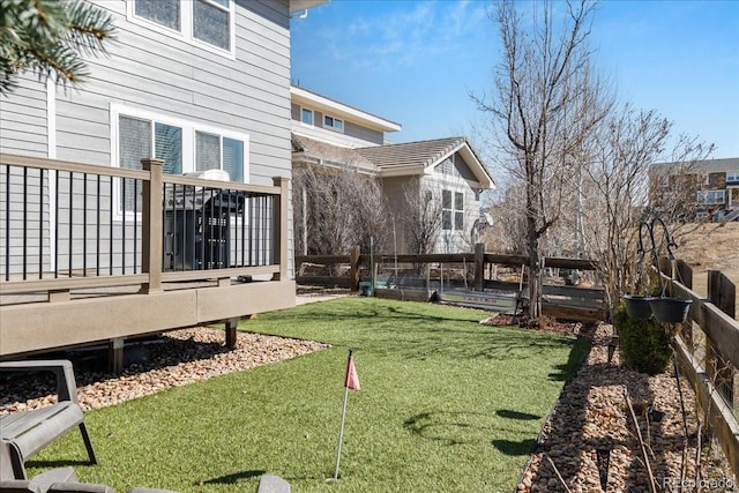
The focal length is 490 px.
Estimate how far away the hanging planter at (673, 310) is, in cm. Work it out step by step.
Opposite edges: (648, 303), (690, 307)
Physical size ≈ 28.1 cm
Apparent size = √((690 − 648)² + (307 − 303)²) = 42 px
Distance from the camera = focal length × physical size / apparent size = 490 × 28.1 / 42 = 327.8 cm
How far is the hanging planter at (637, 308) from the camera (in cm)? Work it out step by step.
Opposite edges: (624, 306), (650, 306)
Physical size ≈ 19.7 cm
Apparent size = 650 − 624 = 26 px
Distance from the camera = focal length × physical size / apparent size = 490 × 19.7 / 26 = 371.3 cm
